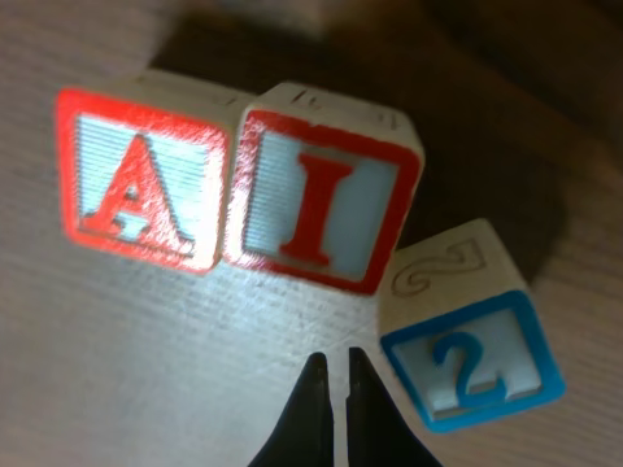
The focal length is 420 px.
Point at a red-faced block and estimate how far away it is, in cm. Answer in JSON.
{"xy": [148, 125], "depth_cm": 6.8}
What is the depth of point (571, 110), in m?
0.088
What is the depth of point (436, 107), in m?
0.091
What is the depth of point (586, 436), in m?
0.129
